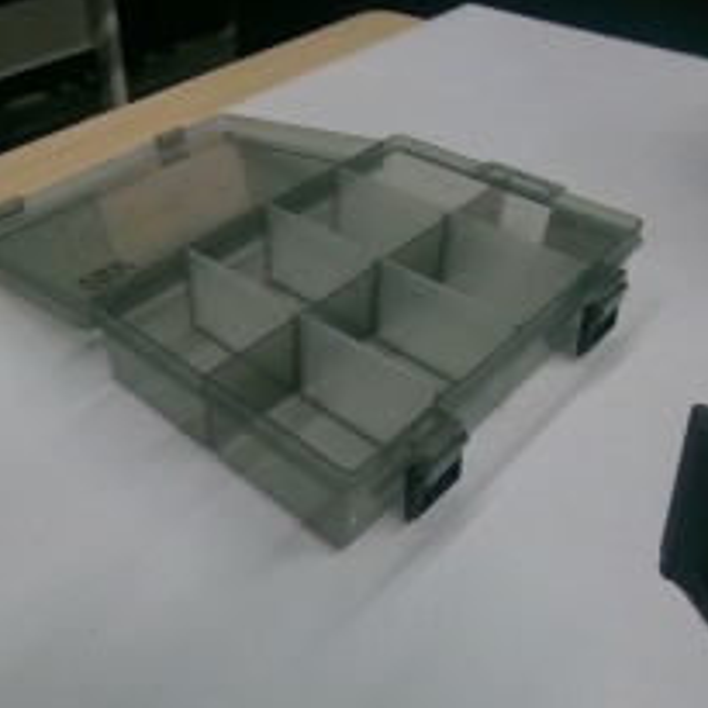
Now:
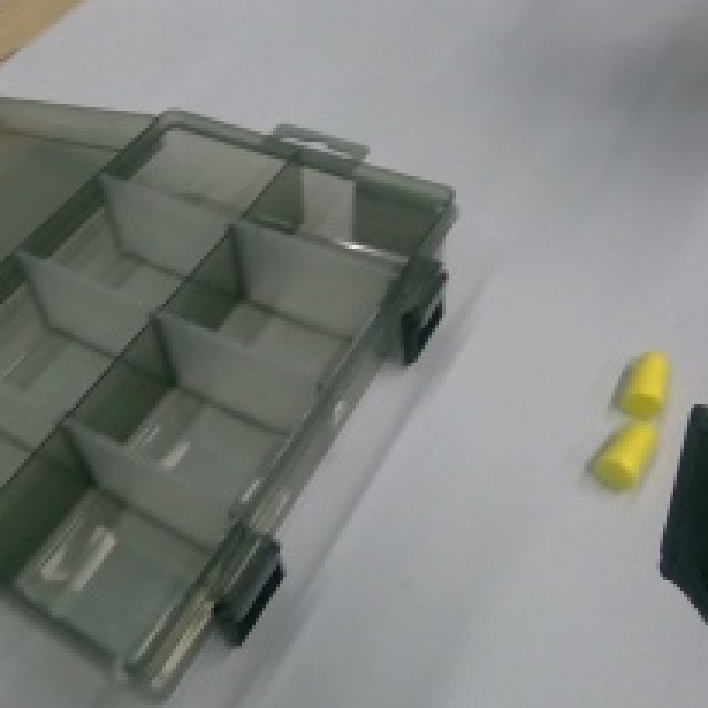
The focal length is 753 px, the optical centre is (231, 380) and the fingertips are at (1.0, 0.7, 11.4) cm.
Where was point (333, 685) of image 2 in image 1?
[492, 569]
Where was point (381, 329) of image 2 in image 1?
[566, 310]
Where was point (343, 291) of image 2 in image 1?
[535, 282]
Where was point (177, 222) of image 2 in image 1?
[396, 211]
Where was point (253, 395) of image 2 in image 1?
[446, 346]
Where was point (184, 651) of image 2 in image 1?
[370, 509]
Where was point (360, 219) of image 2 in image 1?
[551, 238]
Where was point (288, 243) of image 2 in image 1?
[495, 234]
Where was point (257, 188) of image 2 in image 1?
[466, 198]
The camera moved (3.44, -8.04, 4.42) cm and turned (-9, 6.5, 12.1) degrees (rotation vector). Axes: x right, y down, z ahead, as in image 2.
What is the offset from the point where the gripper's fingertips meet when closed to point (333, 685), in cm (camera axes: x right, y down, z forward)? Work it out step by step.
Match in image 1: (492, 569)
Lens distortion: small
Without the rotation = (492, 569) rotated by (9, -6.5, -12.1) degrees = (415, 397)
Shift in y = 397 - 685 = -288 px
Pixels from centre = 397 - 380 = 17 px
Depth = (focal length * move down - pixels from centre * move ahead) / shift = (753 * (-8.04) - 17 * 4.42) / (-288) = (-6054.12 - 75.14) / (-288) = -6129.26 / (-288) = 21.3 cm
Right of the camera = (x - centre x) * depth / focal length = (333 - 231) * 21.3 / 753 = 2.9 cm
Down from the camera = (y - centre y) * depth / focal length = (685 - 380) * 21.3 / 753 = 8.6 cm
Offset = (right, down, depth) - fingertips = (2.9, 8.6, 21.3) - (1.0, 0.7, 11.4) = (1.9, 7.9, 9.9) cm
Between the fingers? no
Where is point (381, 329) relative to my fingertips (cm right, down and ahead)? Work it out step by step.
Match in image 1: (566, 310)
Lens distortion: small
Without the rotation = (566, 310) rotated by (9, -6.5, -12.1) degrees = (444, 134)
Shift in y = 134 - 329 = -195 px
Pixels from centre = 134 - 380 = -246 px
Depth = (focal length * move down - pixels from centre * move ahead) / shift = (753 * (-8.04) - (-246) * 4.42) / (-195) = (-6054.12 - (-1087.32)) / (-195) = -4966.8 / (-195) = 25.5 cm
Right of the camera = (x - centre x) * depth / focal length = (381 - 231) * 25.5 / 753 = 5.1 cm
Down from the camera = (y - centre y) * depth / focal length = (329 - 380) * 25.5 / 753 = -1.7 cm
Offset = (right, down, depth) - fingertips = (5.1, -1.7, 25.5) - (1.0, 0.7, 11.4) = (4.1, -2.4, 14.1) cm
Between the fingers? no
